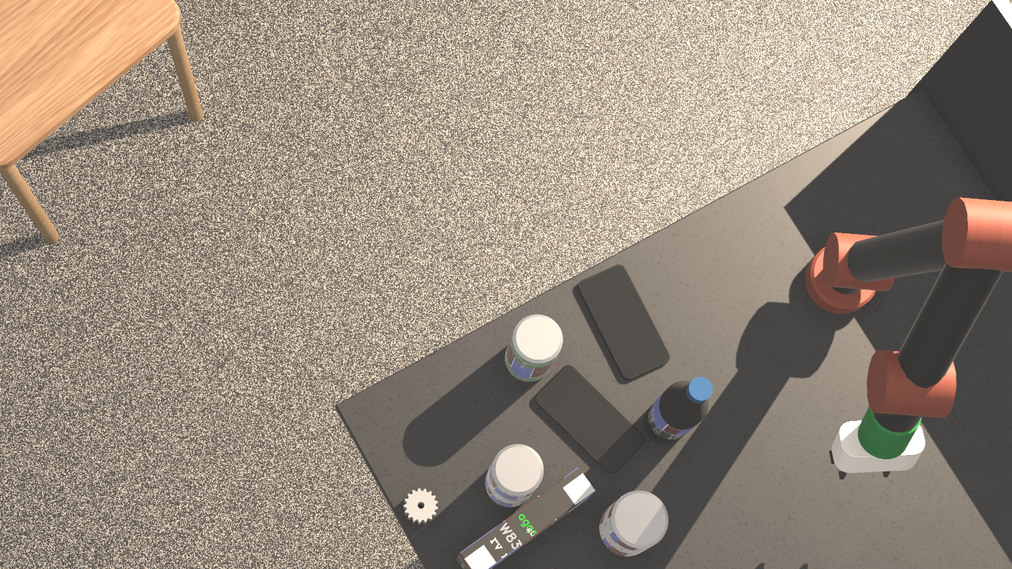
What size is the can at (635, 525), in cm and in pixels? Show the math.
True size: about 7.2 cm
Edge pixels: (616, 501), (651, 546)
Size in the image = sqrt((651 - 616)^2 + (546 - 501)^2) = 57 px
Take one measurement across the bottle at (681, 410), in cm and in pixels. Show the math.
True size: about 5.8 cm
Edge pixels: (663, 392), (695, 425)
Size in the image = sqrt((695 - 663)^2 + (425 - 392)^2) = 46 px
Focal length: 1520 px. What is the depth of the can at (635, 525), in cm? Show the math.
Depth = focal length * true size / size in the image = 1520 * 7.2 / 57 = 192.0 cm
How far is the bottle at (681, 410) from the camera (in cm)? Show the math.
Depth = focal length * true size / size in the image = 1520 * 5.8 / 46 = 191.7 cm
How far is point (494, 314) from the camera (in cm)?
305.0
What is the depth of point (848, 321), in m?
2.147
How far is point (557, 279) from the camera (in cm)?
308.2
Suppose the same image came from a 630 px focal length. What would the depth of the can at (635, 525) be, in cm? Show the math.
Depth = focal length * true size / size in the image = 630 * 7.2 / 57 = 79.6 cm
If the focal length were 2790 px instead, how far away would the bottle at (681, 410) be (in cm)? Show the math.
Depth = focal length * true size / size in the image = 2790 * 5.8 / 46 = 351.8 cm
